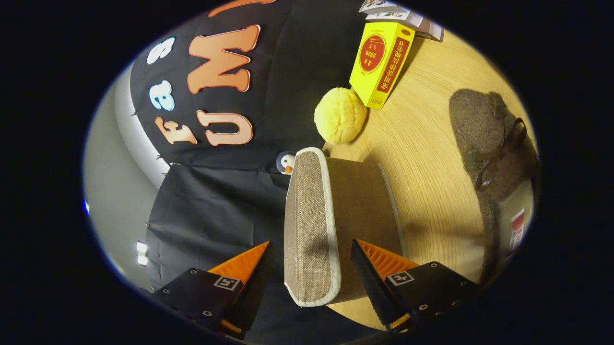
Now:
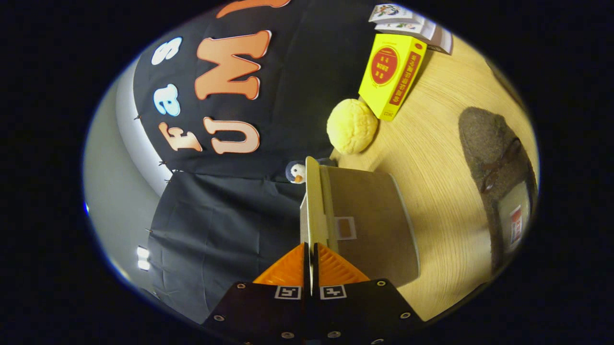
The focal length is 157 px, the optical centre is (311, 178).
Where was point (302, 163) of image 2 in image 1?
[293, 153]
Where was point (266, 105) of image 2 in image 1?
[258, 97]
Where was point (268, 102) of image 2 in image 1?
[260, 93]
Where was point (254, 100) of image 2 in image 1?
[245, 92]
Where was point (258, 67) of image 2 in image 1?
[248, 60]
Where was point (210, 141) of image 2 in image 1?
[205, 133]
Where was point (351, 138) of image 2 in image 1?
[338, 126]
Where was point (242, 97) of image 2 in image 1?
[233, 89]
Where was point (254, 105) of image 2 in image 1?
[245, 97]
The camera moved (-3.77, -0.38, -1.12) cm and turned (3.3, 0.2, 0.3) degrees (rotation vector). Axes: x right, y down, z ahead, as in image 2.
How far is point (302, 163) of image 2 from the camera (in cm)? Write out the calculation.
Match in image 1: (293, 153)
Lens distortion: small
Without the rotation = (293, 153) rotated by (-3.3, -0.2, -0.3) degrees = (292, 162)
Shift in x = 292 - 302 = -10 px
Pixels from centre = 292 - 311 = -19 px
Depth = (focal length * move right - pixels from centre * move ahead) / shift = (157 * (-3.77) - (-19) * (-1.12)) / (-10) = (-591.89 - 21.28) / (-10) = -613.17 / (-10) = 61.3 cm
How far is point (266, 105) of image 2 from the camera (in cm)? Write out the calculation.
Match in image 1: (258, 97)
Lens distortion: too large to triangulate
Estimated depth ~ 57.9 cm
